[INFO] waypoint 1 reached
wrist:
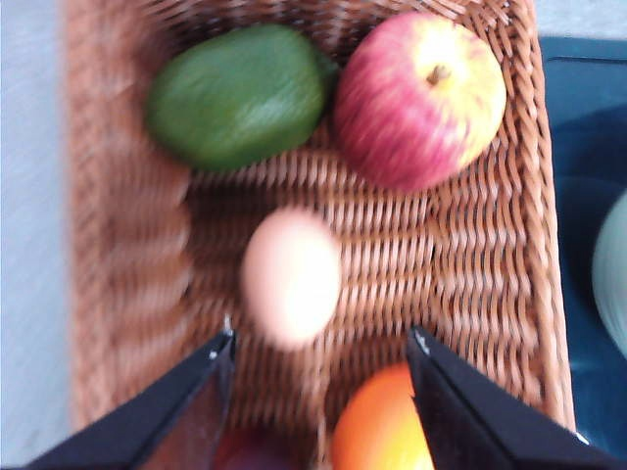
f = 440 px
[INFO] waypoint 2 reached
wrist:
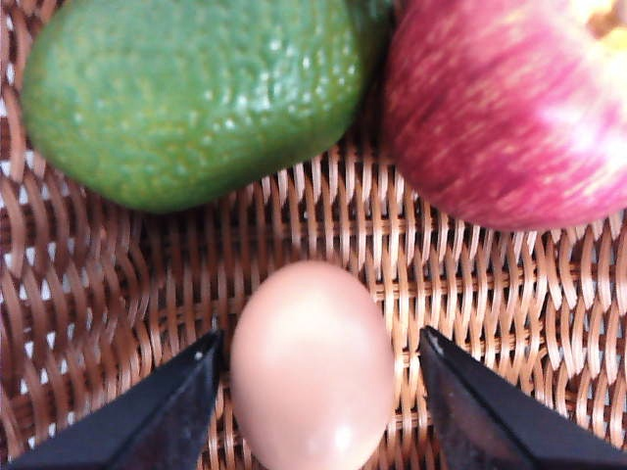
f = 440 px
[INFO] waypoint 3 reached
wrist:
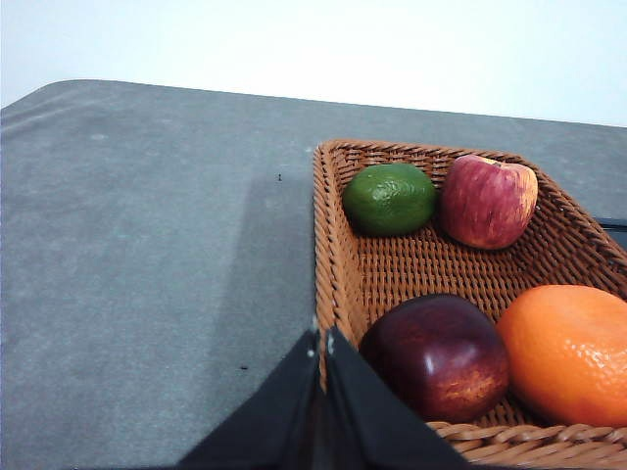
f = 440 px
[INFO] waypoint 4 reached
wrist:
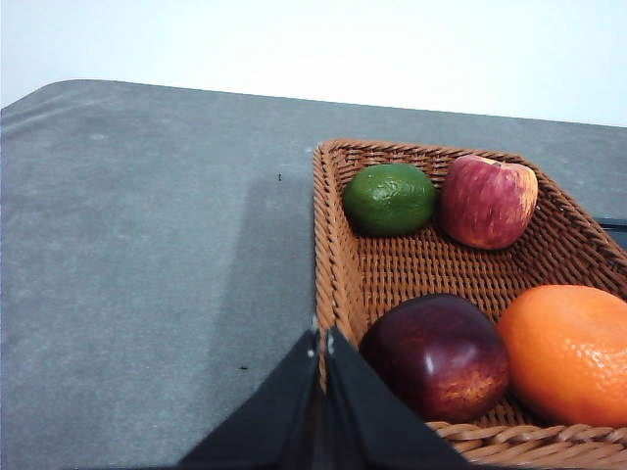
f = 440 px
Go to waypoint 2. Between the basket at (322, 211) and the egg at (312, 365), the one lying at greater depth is the basket.
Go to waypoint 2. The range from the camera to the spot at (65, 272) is 4.4 inches.
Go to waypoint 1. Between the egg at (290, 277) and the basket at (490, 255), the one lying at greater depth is the basket.
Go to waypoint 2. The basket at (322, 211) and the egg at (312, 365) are 2.1 inches apart.
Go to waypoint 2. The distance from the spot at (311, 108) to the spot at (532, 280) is 3.9 inches.
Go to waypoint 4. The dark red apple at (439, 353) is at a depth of 7.6 inches.
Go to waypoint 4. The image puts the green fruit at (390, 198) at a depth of 13.3 inches.
